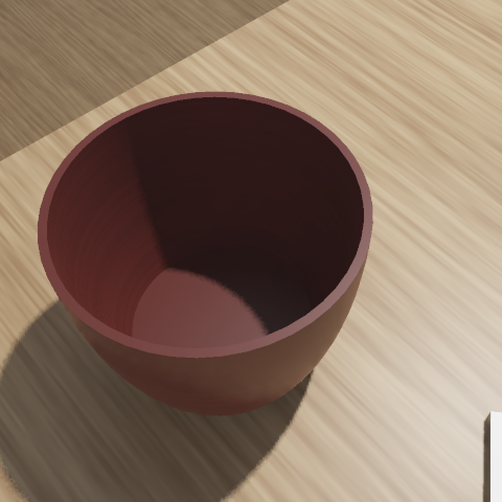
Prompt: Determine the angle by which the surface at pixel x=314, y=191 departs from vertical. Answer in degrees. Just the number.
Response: 7

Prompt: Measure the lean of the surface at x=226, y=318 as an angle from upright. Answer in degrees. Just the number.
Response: 90

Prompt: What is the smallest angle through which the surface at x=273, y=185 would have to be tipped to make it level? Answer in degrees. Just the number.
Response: 81

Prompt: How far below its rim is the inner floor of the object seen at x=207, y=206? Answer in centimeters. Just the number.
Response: 8.2

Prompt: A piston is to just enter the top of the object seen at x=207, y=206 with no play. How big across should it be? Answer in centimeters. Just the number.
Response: 10.6

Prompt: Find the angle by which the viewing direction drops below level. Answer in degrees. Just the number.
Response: 55

